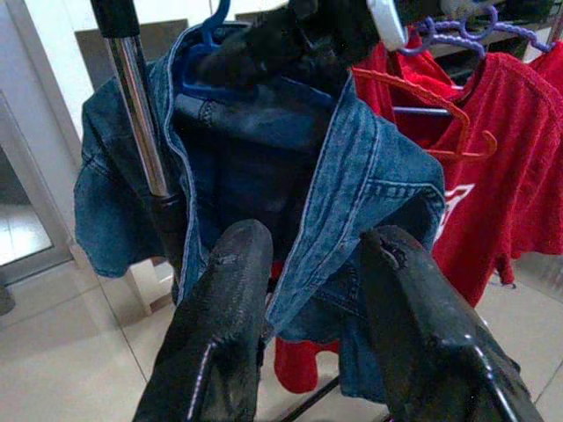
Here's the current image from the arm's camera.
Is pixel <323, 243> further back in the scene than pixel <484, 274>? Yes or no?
no
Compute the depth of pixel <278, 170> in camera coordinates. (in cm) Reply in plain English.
Pixel <278, 170> sits about 30 cm away.
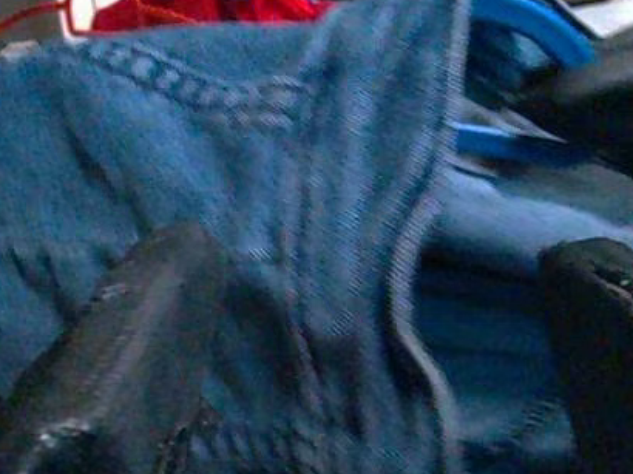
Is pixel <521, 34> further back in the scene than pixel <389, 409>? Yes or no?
yes
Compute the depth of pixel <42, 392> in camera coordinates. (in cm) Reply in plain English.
Pixel <42, 392> sits about 6 cm away.
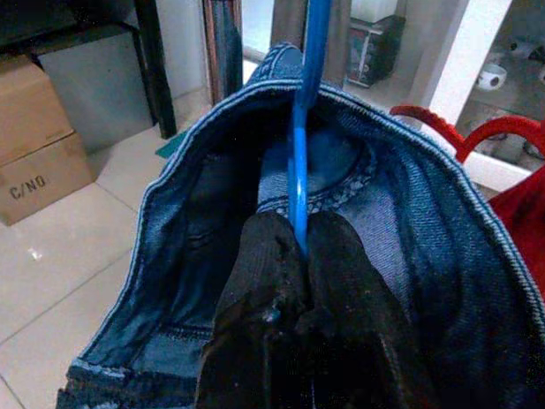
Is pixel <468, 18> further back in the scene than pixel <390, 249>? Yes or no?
yes
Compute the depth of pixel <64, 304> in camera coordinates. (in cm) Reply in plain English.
Pixel <64, 304> sits about 93 cm away.
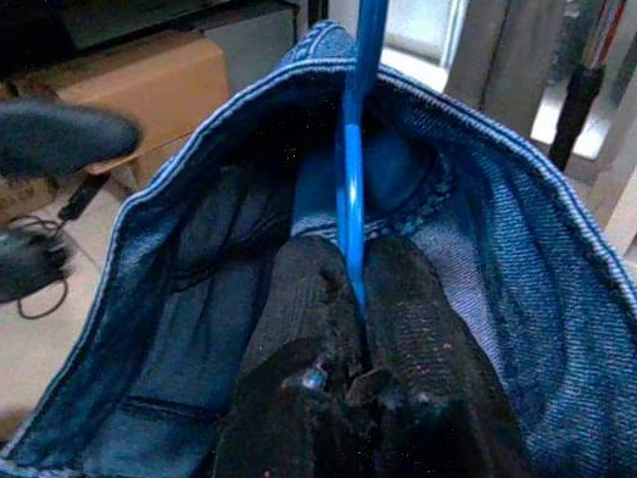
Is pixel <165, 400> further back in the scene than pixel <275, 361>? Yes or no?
yes
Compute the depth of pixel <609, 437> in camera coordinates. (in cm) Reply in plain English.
Pixel <609, 437> sits about 8 cm away.
